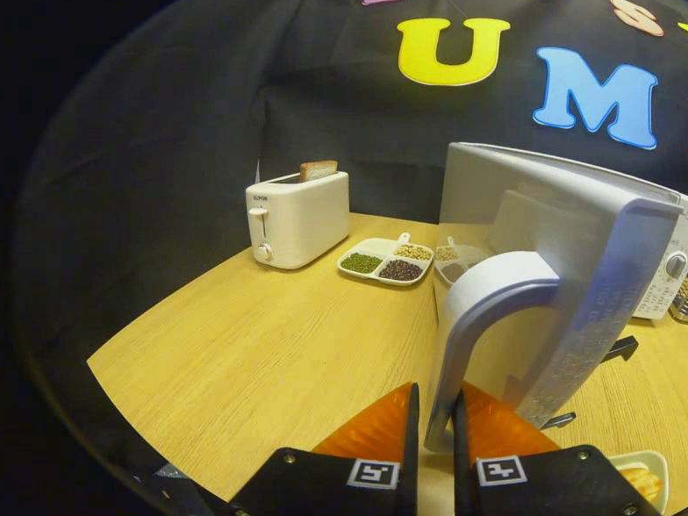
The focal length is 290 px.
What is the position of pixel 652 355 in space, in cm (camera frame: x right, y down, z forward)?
(39.7, 15.3, 19.0)

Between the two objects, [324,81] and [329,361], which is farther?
[324,81]

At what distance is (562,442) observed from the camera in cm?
14.9

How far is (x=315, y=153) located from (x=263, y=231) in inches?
19.07

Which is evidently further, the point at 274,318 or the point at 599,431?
the point at 274,318

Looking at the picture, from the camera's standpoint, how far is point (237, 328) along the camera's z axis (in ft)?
1.23

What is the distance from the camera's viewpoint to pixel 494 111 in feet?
1.88

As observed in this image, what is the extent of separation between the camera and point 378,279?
467 millimetres

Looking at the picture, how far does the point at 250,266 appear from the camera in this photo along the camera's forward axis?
553 millimetres

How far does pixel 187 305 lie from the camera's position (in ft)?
1.41

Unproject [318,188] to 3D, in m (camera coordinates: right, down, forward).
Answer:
(-0.049, -0.139, 0.497)

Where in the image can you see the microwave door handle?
[478,314]

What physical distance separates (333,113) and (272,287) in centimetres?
61.9

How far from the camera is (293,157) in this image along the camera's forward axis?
34.55 inches

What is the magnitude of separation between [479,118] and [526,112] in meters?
0.13

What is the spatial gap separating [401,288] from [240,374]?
11.21 inches

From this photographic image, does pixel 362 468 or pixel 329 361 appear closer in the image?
pixel 362 468

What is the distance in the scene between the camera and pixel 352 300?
432 millimetres
